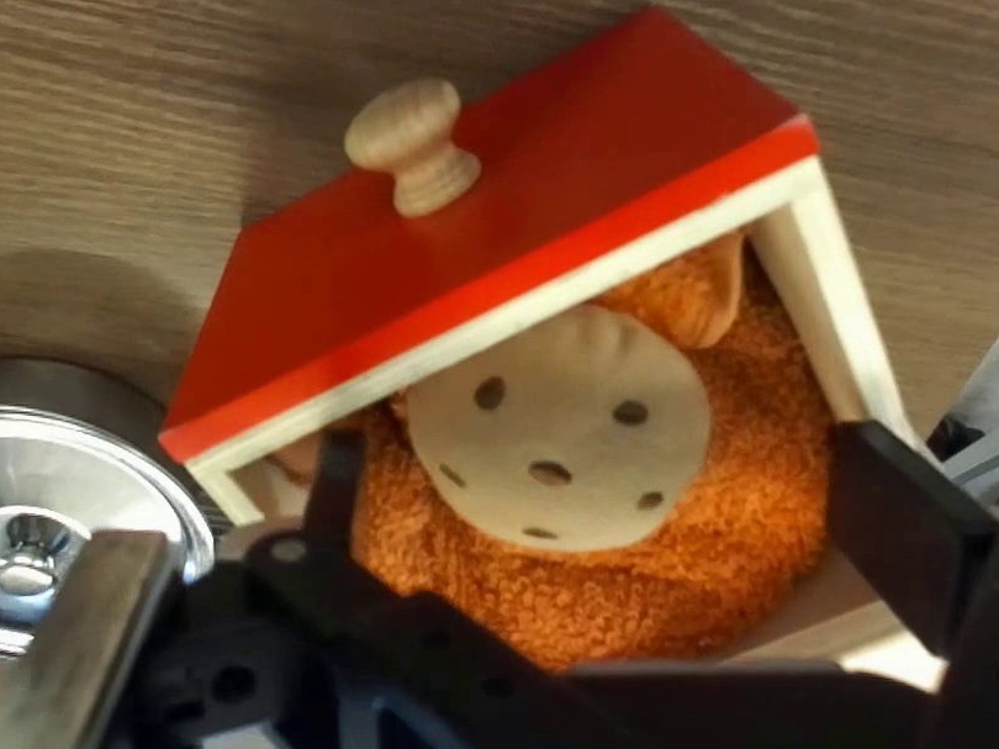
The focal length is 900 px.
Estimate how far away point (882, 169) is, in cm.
23.1
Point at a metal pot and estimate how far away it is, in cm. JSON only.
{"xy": [14, 464], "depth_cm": 23.1}
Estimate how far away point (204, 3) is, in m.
0.196
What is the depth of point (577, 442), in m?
0.159
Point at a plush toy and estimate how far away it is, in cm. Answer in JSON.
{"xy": [595, 479], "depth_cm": 16.1}
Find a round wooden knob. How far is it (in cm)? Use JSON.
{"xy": [397, 133], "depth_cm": 16.7}
